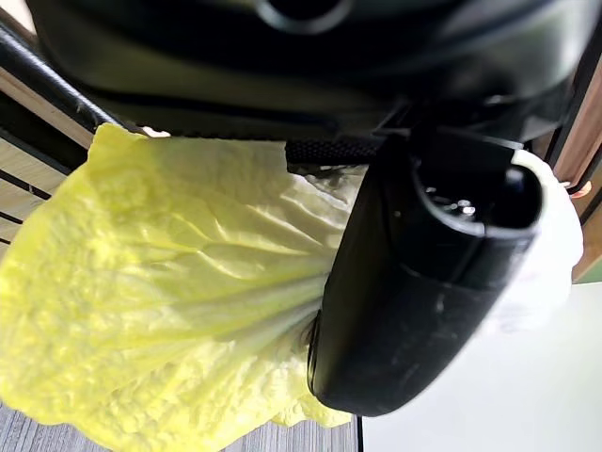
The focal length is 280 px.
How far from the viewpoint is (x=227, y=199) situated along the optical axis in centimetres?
9.0

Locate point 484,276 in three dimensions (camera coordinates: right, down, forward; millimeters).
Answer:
(30, 7, 51)

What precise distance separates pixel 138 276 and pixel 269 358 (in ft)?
0.169

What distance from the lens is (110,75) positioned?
4.6 cm

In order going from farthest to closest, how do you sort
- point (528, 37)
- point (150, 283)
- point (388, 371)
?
point (150, 283)
point (388, 371)
point (528, 37)

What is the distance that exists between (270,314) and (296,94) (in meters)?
0.071

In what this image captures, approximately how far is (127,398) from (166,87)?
0.103m

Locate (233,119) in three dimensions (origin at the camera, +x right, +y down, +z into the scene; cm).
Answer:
(-1.5, -2.2, 5.4)

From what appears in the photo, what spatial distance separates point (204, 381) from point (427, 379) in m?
0.074

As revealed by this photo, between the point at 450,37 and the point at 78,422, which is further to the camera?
the point at 78,422

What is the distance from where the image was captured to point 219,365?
100mm

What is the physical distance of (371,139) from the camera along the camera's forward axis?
2.97 inches

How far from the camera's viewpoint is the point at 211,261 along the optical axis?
0.091 metres

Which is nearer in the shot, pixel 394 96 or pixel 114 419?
pixel 394 96

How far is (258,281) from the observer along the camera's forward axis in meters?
0.093

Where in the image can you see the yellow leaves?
(161, 283)

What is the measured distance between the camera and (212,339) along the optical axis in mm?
96

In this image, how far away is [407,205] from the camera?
1.99 inches
